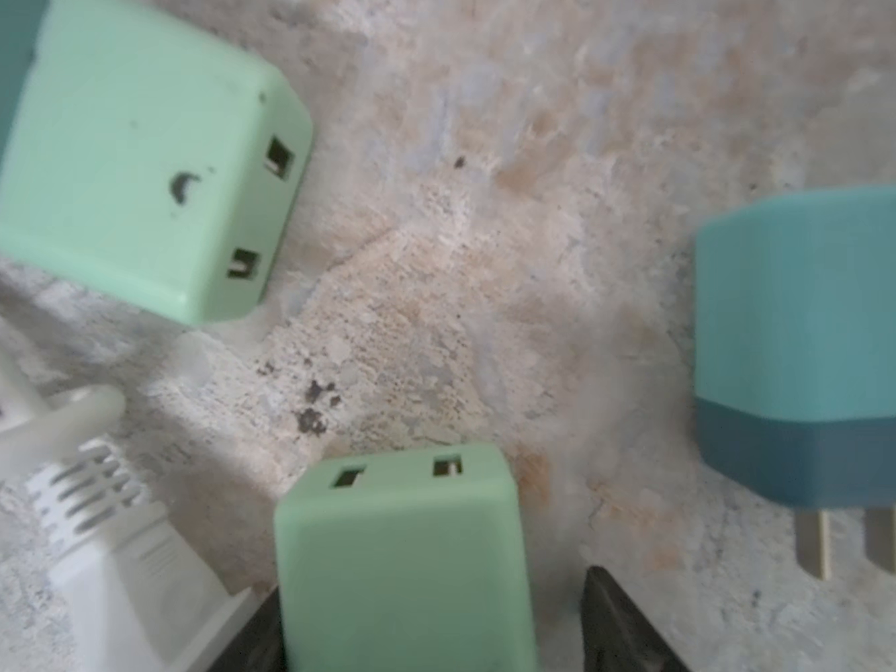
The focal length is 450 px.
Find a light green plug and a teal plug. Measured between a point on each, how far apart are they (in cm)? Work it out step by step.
Light green plug: at (408, 574), depth ≈ 7.1 cm
Teal plug: at (868, 335), depth ≈ 6.6 cm
Offset across the image ≈ 7.6 cm
Depth offset = 7.1 - 6.6 = 0.5 cm
Straight-line distance = sqrt(offset across the image^2 + depth offset^2) = sqrt(7.6^2 + 0.5^2) = 7.6 cm
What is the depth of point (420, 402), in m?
0.09
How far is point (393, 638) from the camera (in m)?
0.07
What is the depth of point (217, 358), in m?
0.09
